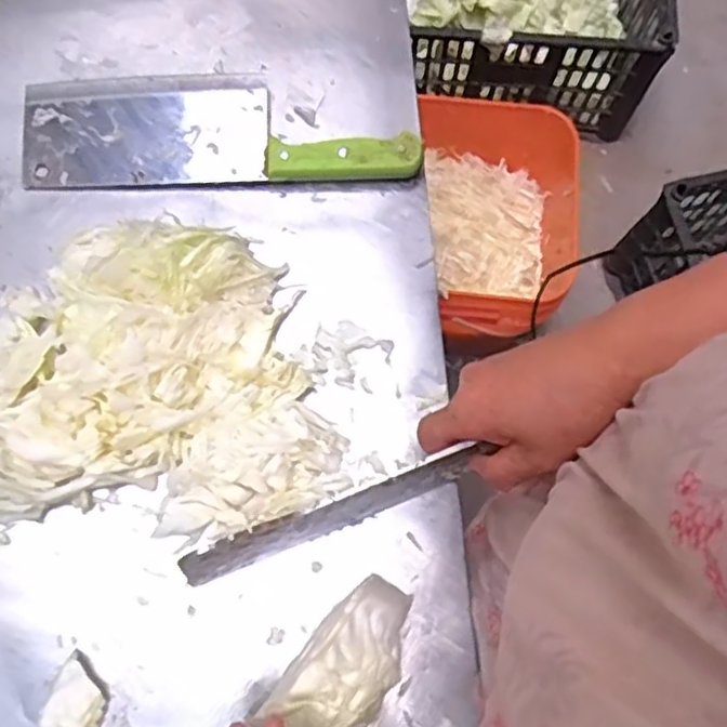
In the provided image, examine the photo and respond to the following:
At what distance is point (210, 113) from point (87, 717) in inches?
16.38

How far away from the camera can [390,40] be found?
22.23 inches

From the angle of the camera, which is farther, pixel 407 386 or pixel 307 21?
pixel 307 21

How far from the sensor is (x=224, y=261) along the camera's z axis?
0.488m

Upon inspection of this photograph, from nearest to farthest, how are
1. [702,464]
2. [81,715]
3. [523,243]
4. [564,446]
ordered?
[702,464] < [564,446] < [81,715] < [523,243]

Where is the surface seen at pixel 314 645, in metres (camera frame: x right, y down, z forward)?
(-0.029, 0.165, 0.427)

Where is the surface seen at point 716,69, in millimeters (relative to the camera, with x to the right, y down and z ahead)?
(681, -567, 1409)

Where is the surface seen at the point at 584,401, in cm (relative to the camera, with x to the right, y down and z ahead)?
(10.9, 1.9, 36.1)

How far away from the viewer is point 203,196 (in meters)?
0.528

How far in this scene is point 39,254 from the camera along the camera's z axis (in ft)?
1.705

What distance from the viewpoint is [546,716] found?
26.3 cm

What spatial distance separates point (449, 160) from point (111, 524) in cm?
84.7

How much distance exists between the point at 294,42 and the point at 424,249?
0.193 meters

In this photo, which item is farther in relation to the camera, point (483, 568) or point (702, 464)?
point (483, 568)

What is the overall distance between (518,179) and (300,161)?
71.6 centimetres

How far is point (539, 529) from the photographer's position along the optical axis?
34.8cm

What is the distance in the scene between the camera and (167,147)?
0.533m

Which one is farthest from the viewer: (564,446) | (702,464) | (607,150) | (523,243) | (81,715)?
(607,150)

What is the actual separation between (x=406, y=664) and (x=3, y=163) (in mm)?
449

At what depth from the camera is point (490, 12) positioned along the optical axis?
126.4 cm

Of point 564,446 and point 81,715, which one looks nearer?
point 564,446

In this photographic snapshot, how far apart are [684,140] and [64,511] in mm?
1351

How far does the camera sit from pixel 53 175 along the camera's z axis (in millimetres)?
531
